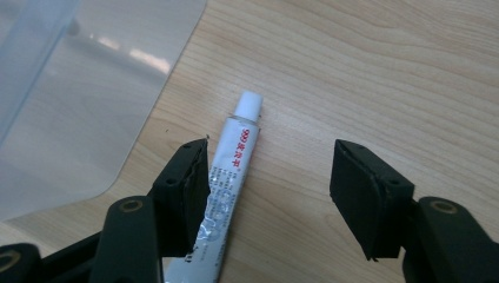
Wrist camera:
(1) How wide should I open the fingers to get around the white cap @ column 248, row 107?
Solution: Somewhere near 0.5 in.
